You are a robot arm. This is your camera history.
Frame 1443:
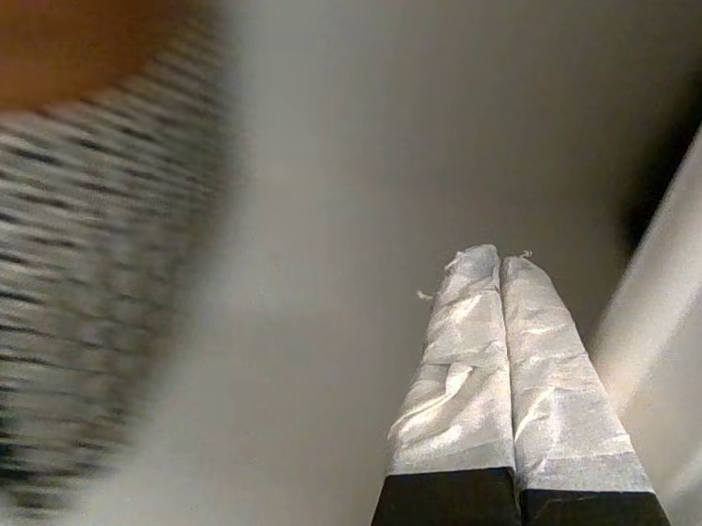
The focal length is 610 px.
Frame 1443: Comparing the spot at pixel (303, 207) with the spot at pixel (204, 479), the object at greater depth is the spot at pixel (303, 207).
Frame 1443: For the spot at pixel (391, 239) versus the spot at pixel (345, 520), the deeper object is the spot at pixel (391, 239).
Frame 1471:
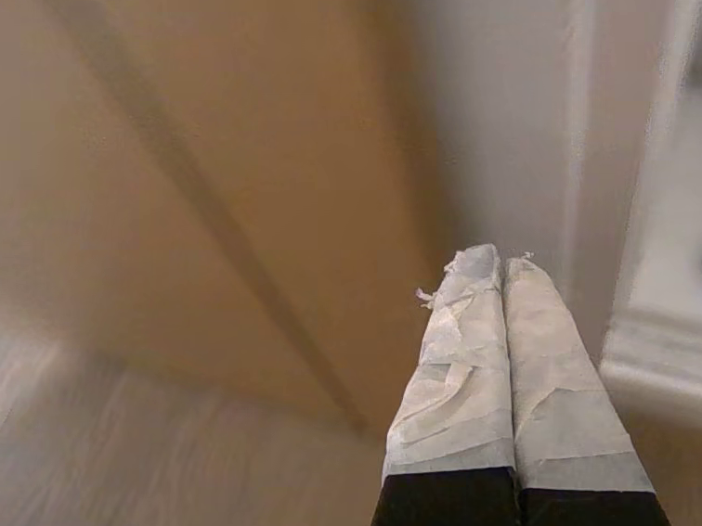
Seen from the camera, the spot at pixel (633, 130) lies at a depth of 43.5 centimetres.
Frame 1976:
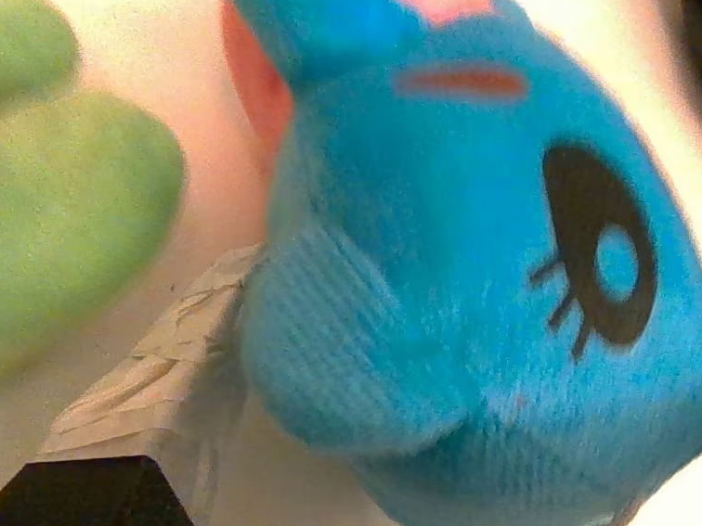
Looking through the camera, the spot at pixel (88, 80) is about 23.3 centimetres away.
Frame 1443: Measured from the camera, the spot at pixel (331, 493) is 38.1 centimetres away.
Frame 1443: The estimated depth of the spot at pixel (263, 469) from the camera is 39.2 centimetres.
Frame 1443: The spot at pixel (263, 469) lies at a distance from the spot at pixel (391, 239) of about 32.3 centimetres.
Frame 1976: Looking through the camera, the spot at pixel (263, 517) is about 15.6 centimetres away.
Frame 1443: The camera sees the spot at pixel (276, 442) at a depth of 41.2 centimetres.
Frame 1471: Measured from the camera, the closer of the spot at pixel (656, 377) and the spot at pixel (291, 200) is the spot at pixel (291, 200).
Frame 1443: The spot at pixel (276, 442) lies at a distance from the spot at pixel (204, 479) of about 5.2 centimetres.
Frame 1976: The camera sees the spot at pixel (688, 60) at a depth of 36.3 centimetres.
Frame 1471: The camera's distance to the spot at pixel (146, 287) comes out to 64.5 centimetres.
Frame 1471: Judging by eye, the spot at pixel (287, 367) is 68.2 centimetres from the camera.
